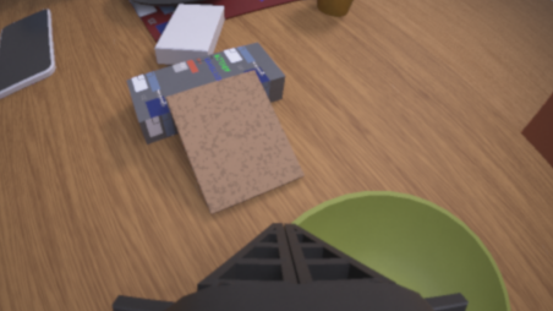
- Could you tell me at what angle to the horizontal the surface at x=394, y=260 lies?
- Around 25°.
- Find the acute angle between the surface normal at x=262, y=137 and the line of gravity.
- Around 20°.
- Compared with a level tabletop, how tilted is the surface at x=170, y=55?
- Around 89°.
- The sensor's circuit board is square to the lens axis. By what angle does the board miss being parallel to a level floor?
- Around 35°.
